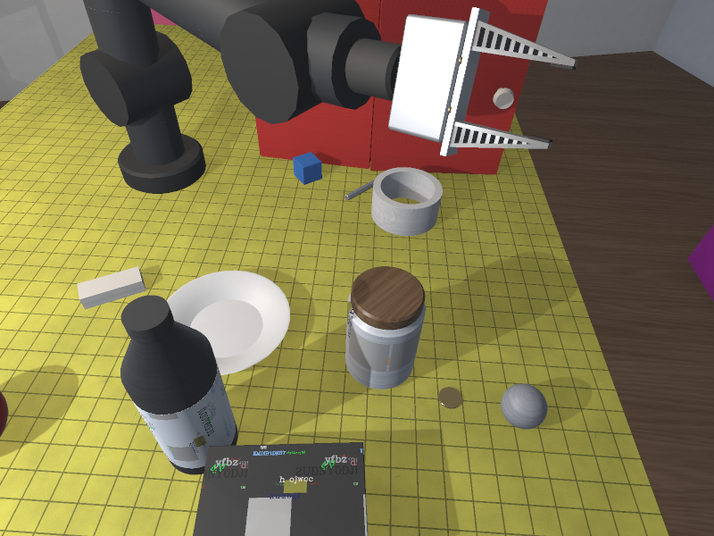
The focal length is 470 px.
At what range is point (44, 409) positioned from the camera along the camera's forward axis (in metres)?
0.463

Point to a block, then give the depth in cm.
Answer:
[111,288], 55.0 cm

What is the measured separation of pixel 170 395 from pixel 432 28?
0.320m

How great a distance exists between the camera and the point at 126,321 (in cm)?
30.5

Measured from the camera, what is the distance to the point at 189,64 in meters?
1.015

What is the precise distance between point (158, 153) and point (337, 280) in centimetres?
33.0

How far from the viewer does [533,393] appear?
447 millimetres

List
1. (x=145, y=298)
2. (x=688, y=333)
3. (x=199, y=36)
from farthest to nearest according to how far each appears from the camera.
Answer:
(x=688, y=333)
(x=199, y=36)
(x=145, y=298)

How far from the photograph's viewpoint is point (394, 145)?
728 mm

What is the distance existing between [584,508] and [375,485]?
18.5 cm

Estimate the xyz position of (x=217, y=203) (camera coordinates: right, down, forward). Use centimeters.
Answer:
(-20.5, -9.5, 69.4)

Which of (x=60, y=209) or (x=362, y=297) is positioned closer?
(x=362, y=297)

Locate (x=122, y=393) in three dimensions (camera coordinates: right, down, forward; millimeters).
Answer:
(-236, 127, 478)

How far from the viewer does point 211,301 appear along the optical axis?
1.829 ft

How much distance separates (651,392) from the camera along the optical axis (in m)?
1.383

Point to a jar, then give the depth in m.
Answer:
(384, 326), 0.414 m

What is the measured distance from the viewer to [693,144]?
238.1 centimetres

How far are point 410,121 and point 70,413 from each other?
420 millimetres

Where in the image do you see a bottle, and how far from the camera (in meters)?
(175, 384), 0.329 meters

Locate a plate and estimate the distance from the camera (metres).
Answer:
(234, 315), 0.546 metres

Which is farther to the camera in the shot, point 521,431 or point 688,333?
point 688,333
